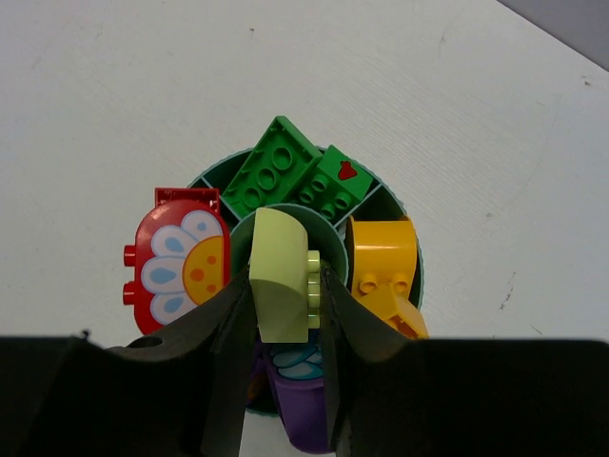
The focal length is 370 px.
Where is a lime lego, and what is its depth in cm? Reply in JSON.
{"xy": [278, 280], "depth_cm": 12.7}
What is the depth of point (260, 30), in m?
0.337
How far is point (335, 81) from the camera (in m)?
0.328
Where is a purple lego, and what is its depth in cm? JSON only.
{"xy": [300, 390], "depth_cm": 15.6}
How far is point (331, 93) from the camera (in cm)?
32.5
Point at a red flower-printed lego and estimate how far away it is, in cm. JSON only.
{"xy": [176, 262], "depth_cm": 15.5}
